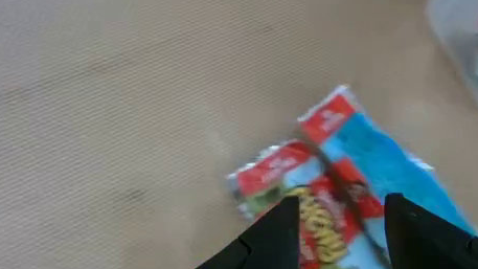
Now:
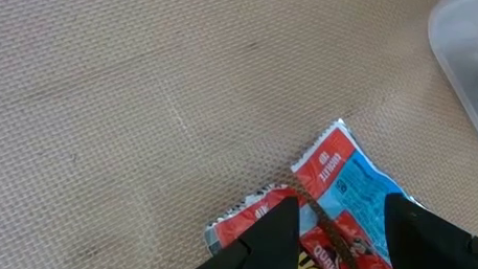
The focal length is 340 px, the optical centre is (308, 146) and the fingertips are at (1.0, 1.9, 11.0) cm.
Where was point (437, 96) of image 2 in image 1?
[436, 70]
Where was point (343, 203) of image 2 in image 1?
[344, 150]
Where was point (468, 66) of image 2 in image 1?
[463, 42]
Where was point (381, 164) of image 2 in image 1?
[382, 125]
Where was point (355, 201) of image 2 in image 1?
[356, 150]
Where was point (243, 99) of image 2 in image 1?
[257, 69]
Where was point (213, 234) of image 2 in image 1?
[235, 182]
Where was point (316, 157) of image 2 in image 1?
[320, 113]
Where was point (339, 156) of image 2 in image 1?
[341, 114]
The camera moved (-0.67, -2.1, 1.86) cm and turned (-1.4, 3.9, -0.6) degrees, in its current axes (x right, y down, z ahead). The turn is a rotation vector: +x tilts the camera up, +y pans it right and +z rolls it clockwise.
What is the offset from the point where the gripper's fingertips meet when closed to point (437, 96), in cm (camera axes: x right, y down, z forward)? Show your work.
Same point in image 1: (436, 70)
Lens distortion: small
With the camera's turn undone = (436, 70) rotated by (1.4, -3.9, 0.6) degrees = (412, 64)
Disparity in y = 64 - 96 = -32 px
Pixels from centre = 64 - 146 = -82 px
Depth = (focal length * move down - pixels from centre * move ahead) / disparity = (340 * (-2.1) - (-82) * 1.86) / (-32) = (-714 - (-152.52)) / (-32) = -561.48 / (-32) = 17.5 cm
Right of the camera = (x - centre x) * depth / focal length = (437 - 308) * 17.5 / 340 = 6.6 cm
Down from the camera = (y - centre y) * depth / focal length = (96 - 146) * 17.5 / 340 = -2.6 cm
From the fingertips = (right, down, depth) - fingertips = (6.6, -2.6, 17.5) - (1.0, 1.9, 11.0) = (5.6, -4.5, 6.5) cm
Would closing now pinch that exact spot? no
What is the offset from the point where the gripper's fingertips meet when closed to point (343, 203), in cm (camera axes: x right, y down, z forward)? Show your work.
Same point in image 1: (344, 150)
Lens distortion: small
With the camera's turn undone = (344, 150) rotated by (1.4, -3.9, 0.6) degrees = (321, 142)
Disparity in y = 142 - 203 = -61 px
Pixels from centre = 142 - 146 = -4 px
Depth = (focal length * move down - pixels from centre * move ahead) / disparity = (340 * (-2.1) - (-4) * 1.86) / (-61) = (-714 - (-7.44)) / (-61) = -706.56 / (-61) = 11.6 cm
Right of the camera = (x - centre x) * depth / focal length = (343 - 308) * 11.6 / 340 = 1.2 cm
Down from the camera = (y - centre y) * depth / focal length = (203 - 146) * 11.6 / 340 = 1.9 cm
From the fingertips = (right, down, depth) - fingertips = (1.2, 1.9, 11.6) - (1.0, 1.9, 11.0) = (0.2, 0.0, 0.6) cm
Would closing now pinch that exact spot? maybe
